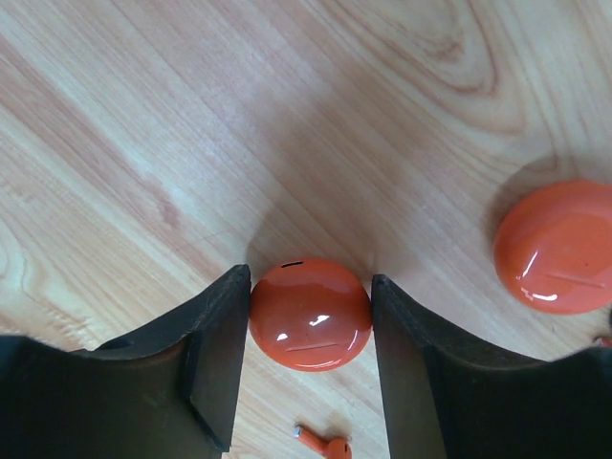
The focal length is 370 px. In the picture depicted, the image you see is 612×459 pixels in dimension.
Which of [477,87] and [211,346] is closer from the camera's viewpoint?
[211,346]

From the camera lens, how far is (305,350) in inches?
5.50

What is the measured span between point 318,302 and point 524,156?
0.088 metres

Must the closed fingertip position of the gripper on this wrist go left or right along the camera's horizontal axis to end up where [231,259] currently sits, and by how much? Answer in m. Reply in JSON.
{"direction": "left", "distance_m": 0.032}

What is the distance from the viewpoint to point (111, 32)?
0.391 ft

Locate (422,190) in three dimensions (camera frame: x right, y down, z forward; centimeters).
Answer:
(4.0, -1.5, 13.6)

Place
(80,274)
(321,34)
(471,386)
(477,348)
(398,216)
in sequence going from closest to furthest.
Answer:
(471,386) < (477,348) < (321,34) < (398,216) < (80,274)

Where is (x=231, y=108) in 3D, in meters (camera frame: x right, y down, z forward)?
(-0.027, -0.042, 0.127)

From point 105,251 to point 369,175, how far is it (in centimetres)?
11.3

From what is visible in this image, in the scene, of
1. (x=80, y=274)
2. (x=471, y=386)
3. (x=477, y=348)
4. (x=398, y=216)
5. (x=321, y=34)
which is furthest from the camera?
(x=80, y=274)

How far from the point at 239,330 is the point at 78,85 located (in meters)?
0.100

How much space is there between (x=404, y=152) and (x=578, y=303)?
0.262 ft

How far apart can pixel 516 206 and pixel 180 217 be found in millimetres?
124

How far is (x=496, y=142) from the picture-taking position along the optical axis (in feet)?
0.416

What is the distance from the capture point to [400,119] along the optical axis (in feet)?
0.412

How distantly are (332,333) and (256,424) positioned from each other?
0.309ft

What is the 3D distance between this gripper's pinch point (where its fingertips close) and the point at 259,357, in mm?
53

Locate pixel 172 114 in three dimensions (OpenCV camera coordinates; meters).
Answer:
(-0.049, -0.041, 0.129)

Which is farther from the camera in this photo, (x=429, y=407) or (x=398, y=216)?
(x=398, y=216)

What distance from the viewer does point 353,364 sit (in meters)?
0.174

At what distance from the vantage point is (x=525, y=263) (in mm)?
125

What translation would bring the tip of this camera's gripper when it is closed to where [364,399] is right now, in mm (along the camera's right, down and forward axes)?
(27, 64, 34)

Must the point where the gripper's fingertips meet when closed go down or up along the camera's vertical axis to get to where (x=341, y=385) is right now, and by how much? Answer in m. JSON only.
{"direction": "down", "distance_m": 0.056}

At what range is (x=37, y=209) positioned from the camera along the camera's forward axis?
0.489ft

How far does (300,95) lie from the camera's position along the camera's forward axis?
0.124 meters

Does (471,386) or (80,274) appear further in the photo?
(80,274)

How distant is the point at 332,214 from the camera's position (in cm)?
14.2
